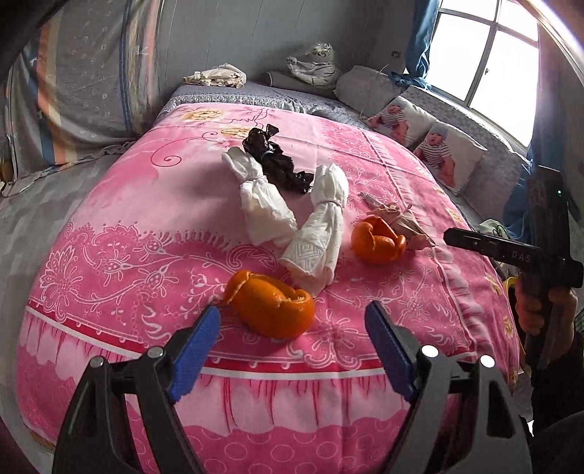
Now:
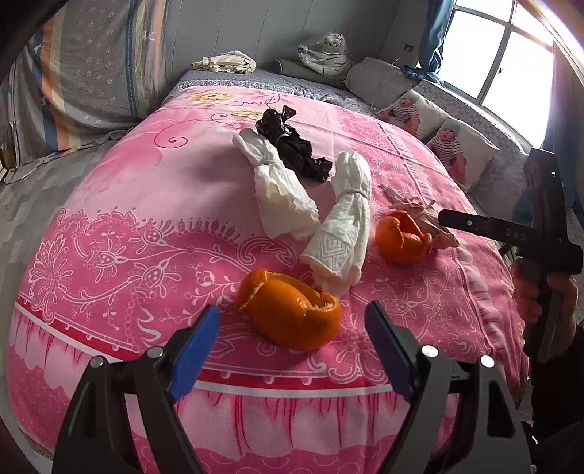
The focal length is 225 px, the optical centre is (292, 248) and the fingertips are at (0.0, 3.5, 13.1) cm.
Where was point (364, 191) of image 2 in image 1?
[338, 201]
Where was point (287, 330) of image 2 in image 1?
[266, 320]
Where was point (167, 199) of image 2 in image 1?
[164, 214]
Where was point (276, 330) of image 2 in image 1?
[257, 320]
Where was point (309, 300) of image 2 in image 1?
[285, 295]
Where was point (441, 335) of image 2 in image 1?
[415, 328]
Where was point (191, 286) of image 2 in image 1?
[187, 287]
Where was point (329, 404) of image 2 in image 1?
[305, 386]
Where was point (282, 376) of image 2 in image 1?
[264, 361]
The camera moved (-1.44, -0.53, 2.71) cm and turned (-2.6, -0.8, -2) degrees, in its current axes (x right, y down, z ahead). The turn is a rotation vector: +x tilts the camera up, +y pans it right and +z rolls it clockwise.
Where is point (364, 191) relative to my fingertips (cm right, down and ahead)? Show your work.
Match in image 1: (338, 201)
Lens distortion: too large to triangulate
Depth ≈ 20.3 cm
Right of the camera ≈ 6.9 cm
Down from the camera ≈ -5.4 cm
Offset = (right, down, depth) − fingertips = (6.9, -5.4, 20.3) − (0.0, 3.5, 13.1) = (6.9, -8.9, 7.2) cm
Between the fingers? no
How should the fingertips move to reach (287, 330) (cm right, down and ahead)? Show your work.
Match in image 1: (266, 320)
Lens distortion: small
Without the rotation = (266, 320) rotated by (2.6, 0.8, 2) degrees = (267, 308)
Parallax in y = 308 − 330 = -22 px
Pixels from centre = 308 − 248 = 60 px
Depth = (focal length × move down − pixels from centre × move ahead) / parallax = (225 × (-0.53) − 60 × 2.71) / (-22) = (-119.25 − 162.6) / (-22) = -281.85 / (-22) = 12.8 cm
Right of the camera ≈ -0.3 cm
Down from the camera ≈ 4.9 cm
Offset = (right, down, depth) − fingertips = (-0.3, 4.9, 12.8) − (0.0, 3.5, 13.1) = (-0.3, 1.4, -0.3) cm
Between the fingers? maybe
